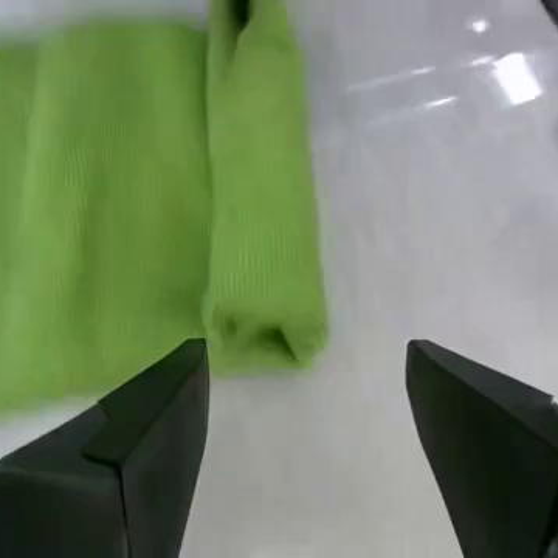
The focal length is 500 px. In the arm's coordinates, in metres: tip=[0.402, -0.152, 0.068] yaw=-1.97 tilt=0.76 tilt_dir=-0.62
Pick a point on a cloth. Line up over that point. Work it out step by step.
Cloth: at (42, 216)
Going straight down, the gripper lands at: (259, 411)
Error right in the image ≈ -0.077 m
Error up in the image ≈ 0.063 m
Image right, in the arm's axes = (cos(yaw), sin(yaw)) = (cos(-1.97), sin(-1.97)) = (-0.389, -0.921)
Image up, in the arm's axes = (-sin(yaw), cos(yaw)) = (0.921, -0.389)
Move = error right × image right + error up × image up = -0.077 × (-0.389, -0.921) + 0.063 × (0.921, -0.389) = (0.088, 0.046) m
New position = tip + move = (0.402, -0.152) + (0.088, 0.046) = (0.490, -0.106) m
Length of the move = √(0.088² + 0.046²) = 0.099 m
Lined up to begin with (within 0.02 m)? 0.099 ≥ 0.02, so no
